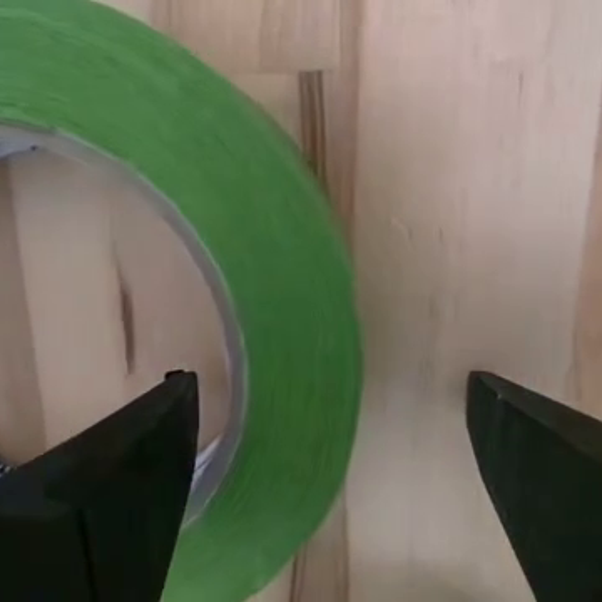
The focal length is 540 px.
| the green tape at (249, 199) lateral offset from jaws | 0.016 m to the left |
